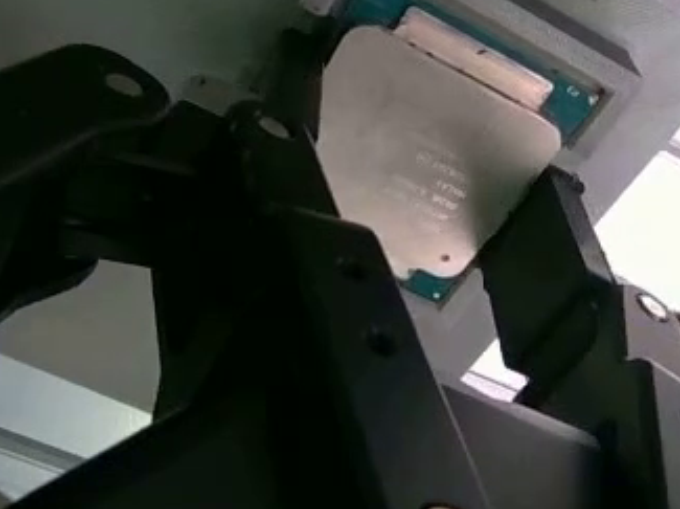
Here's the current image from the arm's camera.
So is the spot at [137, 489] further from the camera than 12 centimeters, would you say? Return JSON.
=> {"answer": false}
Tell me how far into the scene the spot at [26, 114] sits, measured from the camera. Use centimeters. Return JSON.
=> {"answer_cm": 9.4}
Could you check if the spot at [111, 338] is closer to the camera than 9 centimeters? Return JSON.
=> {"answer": false}
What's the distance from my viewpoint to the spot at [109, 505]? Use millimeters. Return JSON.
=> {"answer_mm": 65}
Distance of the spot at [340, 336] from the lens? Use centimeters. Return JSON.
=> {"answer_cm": 8.0}
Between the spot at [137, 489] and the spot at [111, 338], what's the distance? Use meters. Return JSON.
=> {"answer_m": 0.134}
